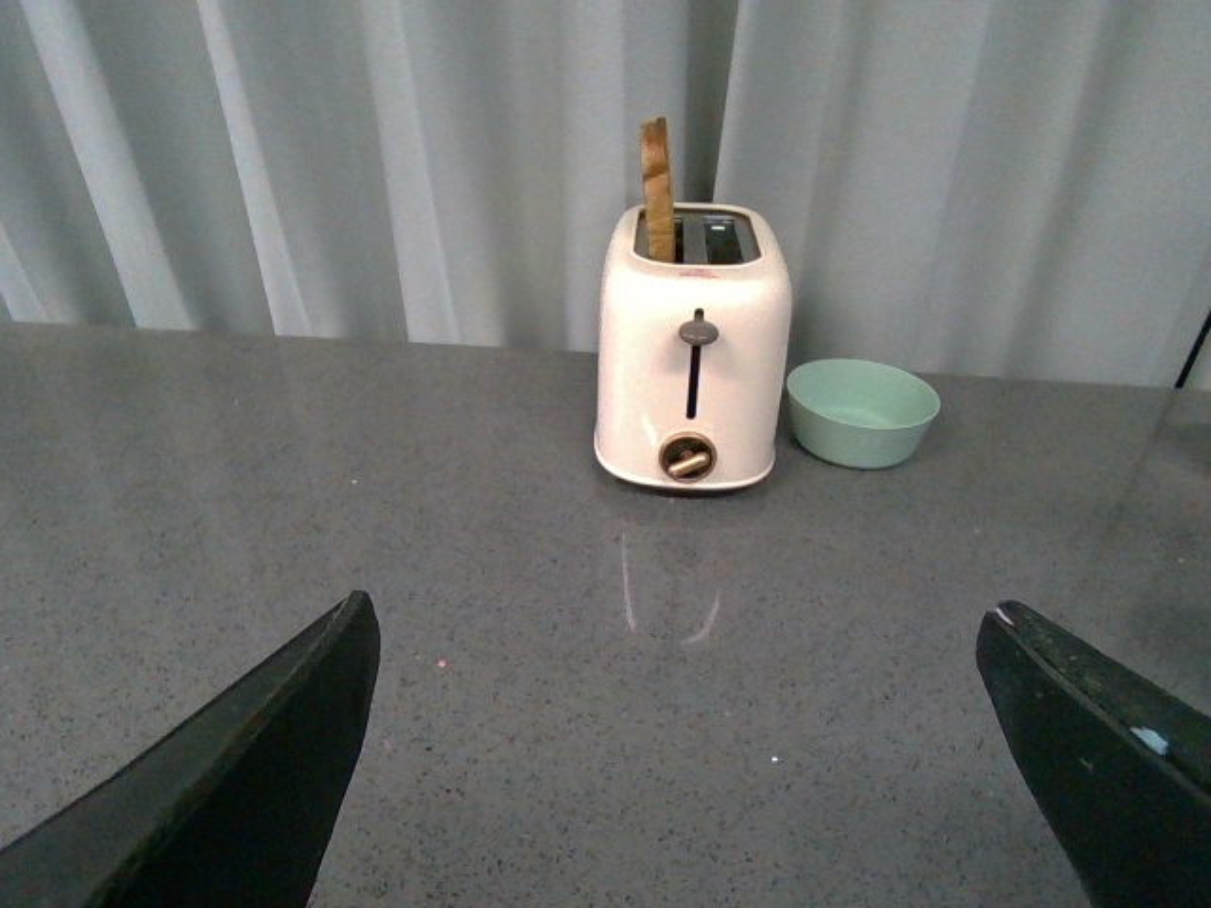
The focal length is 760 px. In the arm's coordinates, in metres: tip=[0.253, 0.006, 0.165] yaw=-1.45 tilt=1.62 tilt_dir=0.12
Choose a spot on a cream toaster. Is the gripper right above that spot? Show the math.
Cream toaster: pixel (691, 345)
Going straight down, the gripper lands: below the picture
Error right in the picture ≈ 0.050 m
Error up in the picture ≈ 0.381 m
Picture right, in the arm's axes = (cos(yaw), sin(yaw)) = (cos(-1.45), sin(-1.45)) = (0.121, -0.993)
Picture up, in the arm's axes = (-sin(yaw), cos(yaw)) = (0.993, 0.121)
Move = error right × picture right + error up × picture up = 0.050 × (0.121, -0.993) + 0.381 × (0.993, 0.121) = (0.384, -0.004) m
Goal = tip + move = (0.253, 0.006) + (0.384, -0.004) = (0.637, 0.002) m
Distance to move = √(0.384² + (-0.004)²) = 0.384 m
Lined up (within 0.02 m)? 0.384 ≥ 0.02, so no
